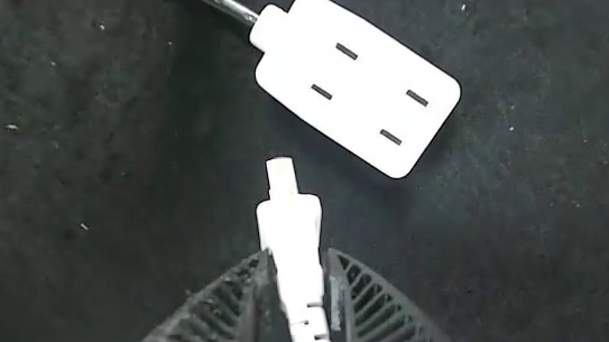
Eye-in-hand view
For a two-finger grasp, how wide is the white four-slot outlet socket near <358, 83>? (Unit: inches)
Looks like 1.2 inches.

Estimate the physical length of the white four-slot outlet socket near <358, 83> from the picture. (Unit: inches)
Looks like 2.2 inches.

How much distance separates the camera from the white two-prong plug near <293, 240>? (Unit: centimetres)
Maybe 12.3 centimetres.

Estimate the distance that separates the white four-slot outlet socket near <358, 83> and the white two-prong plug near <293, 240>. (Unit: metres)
Around 0.043 metres.

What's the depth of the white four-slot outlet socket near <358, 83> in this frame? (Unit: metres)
Its depth is about 0.130 metres.

